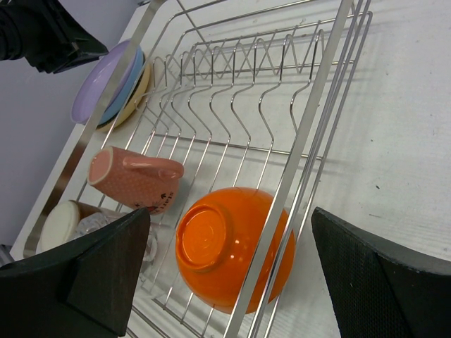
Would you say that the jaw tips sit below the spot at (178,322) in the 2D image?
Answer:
no
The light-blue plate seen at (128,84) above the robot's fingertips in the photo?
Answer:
yes
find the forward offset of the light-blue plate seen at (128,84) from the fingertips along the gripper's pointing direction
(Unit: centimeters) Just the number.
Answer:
36.7
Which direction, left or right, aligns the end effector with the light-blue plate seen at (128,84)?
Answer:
left
